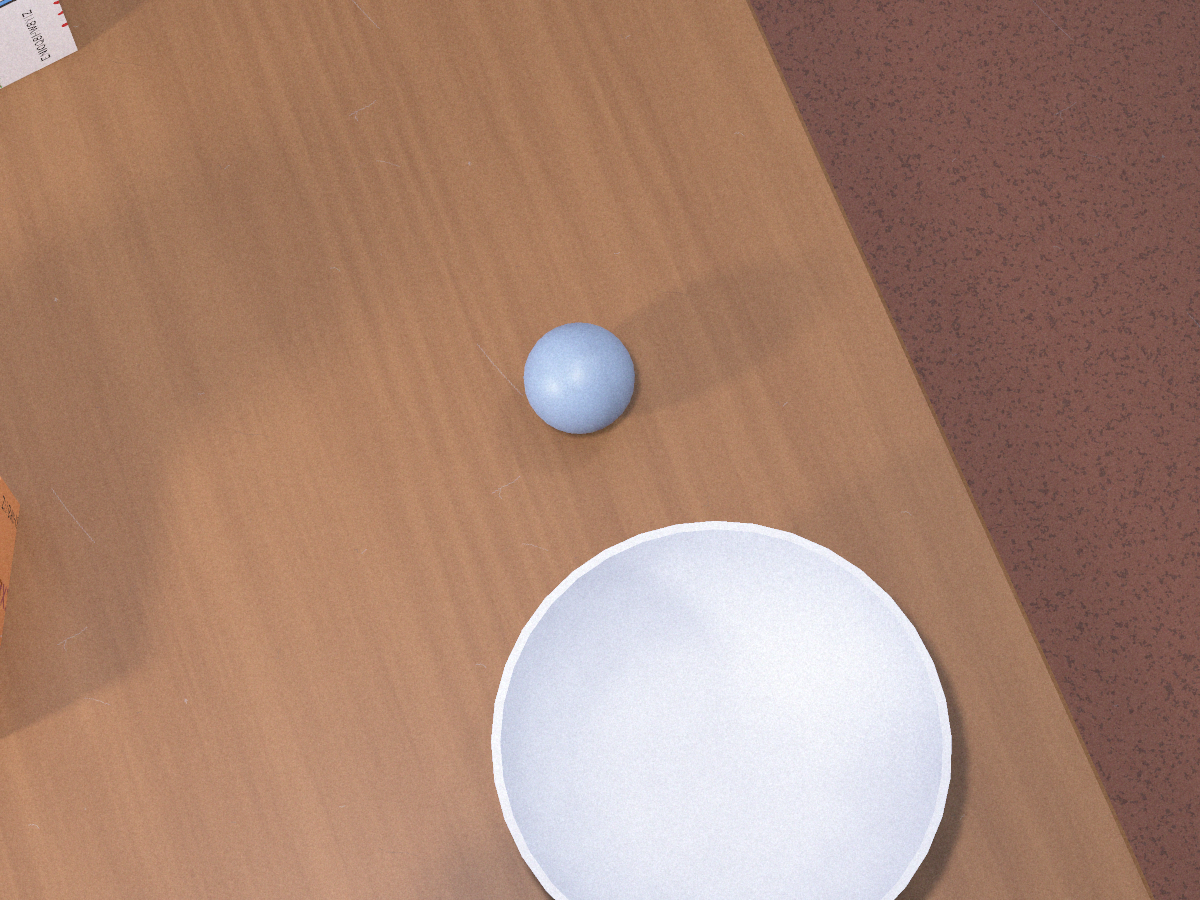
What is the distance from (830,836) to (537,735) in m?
0.105

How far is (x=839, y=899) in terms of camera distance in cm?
78.9

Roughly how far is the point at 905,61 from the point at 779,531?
1.134 m

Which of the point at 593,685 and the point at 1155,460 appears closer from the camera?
the point at 593,685

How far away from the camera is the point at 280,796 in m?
0.823

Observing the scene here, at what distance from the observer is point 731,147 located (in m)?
0.910

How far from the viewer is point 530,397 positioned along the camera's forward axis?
84.9 centimetres

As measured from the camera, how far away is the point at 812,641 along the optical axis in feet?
2.721

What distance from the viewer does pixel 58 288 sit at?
0.887 m

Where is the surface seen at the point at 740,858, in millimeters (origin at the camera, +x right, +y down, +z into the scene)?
(48, 139, 813)

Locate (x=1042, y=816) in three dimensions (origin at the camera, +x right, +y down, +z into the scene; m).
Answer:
(0.153, 0.126, 0.824)

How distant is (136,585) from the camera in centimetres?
84.8

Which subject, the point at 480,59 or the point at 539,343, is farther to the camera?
the point at 480,59

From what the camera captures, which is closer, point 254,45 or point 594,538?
point 594,538

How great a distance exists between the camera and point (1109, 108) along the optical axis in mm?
1870

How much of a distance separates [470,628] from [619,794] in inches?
3.14

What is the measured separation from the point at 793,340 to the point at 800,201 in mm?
57
